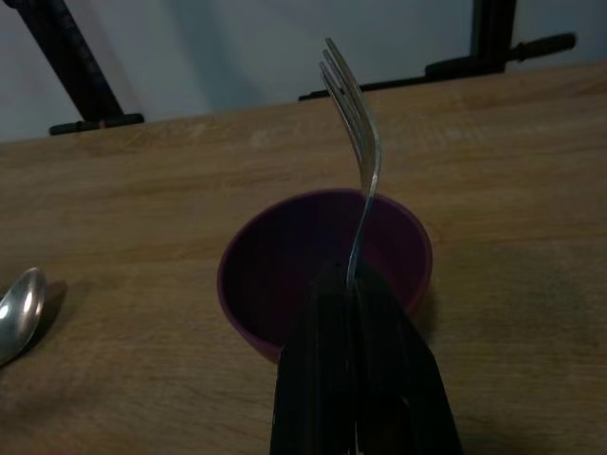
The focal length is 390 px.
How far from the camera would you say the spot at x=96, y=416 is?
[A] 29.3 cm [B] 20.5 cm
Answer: [B]
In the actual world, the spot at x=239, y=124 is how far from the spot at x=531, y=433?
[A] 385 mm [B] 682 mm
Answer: [A]
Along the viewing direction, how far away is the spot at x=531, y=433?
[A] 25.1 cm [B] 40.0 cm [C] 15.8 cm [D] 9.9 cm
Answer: [C]
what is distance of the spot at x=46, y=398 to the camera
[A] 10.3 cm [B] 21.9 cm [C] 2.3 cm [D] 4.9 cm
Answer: [B]
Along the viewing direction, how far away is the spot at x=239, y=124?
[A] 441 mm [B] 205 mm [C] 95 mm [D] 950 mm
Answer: [A]
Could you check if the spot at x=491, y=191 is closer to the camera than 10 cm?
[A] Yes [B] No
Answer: [B]
